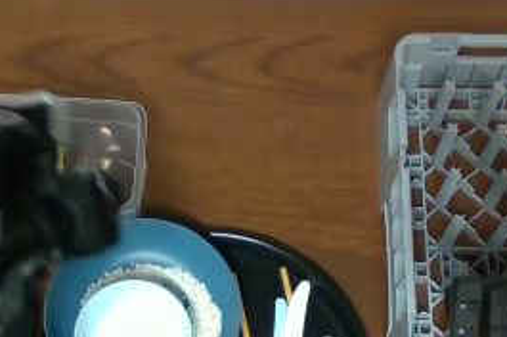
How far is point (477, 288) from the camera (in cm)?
67.7
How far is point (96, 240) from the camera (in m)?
0.690
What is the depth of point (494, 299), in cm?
65.9
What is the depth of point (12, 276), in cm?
57.0
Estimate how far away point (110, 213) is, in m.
0.704
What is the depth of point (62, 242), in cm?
67.7
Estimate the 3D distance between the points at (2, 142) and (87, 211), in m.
0.119
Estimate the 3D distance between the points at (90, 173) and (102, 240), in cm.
5.8
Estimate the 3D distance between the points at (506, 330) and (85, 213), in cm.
33.7
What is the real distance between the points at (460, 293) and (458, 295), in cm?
0.2
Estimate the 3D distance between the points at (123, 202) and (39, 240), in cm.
13.0
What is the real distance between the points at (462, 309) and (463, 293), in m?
0.012
